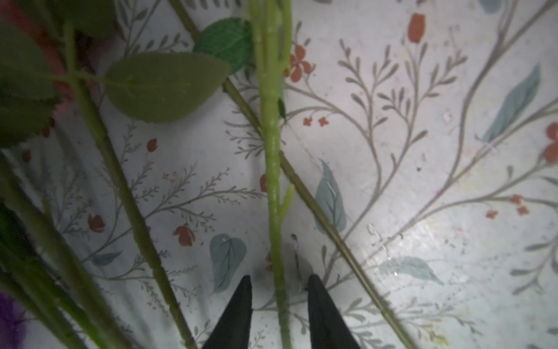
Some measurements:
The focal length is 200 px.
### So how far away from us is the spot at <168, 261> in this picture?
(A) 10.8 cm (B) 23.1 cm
(A)

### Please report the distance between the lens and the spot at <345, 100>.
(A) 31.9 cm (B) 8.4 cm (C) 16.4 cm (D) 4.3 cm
(B)

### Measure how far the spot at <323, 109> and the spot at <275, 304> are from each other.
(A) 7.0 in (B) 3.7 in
(B)

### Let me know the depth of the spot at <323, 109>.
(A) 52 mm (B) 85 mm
(B)

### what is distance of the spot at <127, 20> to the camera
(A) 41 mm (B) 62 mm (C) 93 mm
(C)

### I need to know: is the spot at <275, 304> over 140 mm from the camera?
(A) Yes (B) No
(B)

